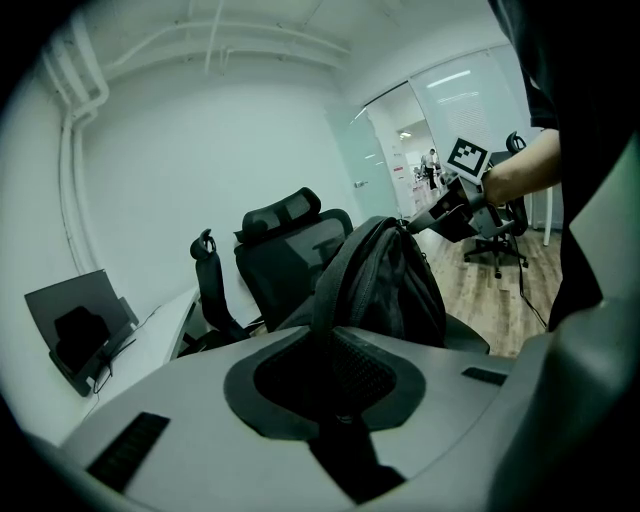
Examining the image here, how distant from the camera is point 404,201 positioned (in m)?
3.145

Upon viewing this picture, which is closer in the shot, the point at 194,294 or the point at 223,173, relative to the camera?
the point at 194,294

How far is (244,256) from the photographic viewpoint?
2.108ft

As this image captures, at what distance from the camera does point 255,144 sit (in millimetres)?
1457

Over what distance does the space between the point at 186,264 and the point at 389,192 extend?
3.399 m

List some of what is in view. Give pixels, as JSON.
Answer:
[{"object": "black bag", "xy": [398, 285]}]

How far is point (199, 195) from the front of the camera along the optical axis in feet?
3.898

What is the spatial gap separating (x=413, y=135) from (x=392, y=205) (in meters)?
1.661

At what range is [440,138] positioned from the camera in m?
1.615

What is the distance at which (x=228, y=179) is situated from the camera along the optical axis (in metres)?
1.343

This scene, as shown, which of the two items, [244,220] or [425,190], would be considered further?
[425,190]

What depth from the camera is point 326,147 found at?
197.9 centimetres

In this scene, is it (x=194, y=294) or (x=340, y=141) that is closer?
(x=194, y=294)

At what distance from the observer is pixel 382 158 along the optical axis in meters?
2.585

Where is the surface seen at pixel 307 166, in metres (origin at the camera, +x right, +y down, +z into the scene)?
(-0.166, -1.178, 1.844)

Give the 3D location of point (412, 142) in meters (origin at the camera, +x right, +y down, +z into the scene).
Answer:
(2.038, -2.482, 2.576)

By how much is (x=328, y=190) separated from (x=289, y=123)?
1.090 meters

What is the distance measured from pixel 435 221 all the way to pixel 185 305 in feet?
4.236
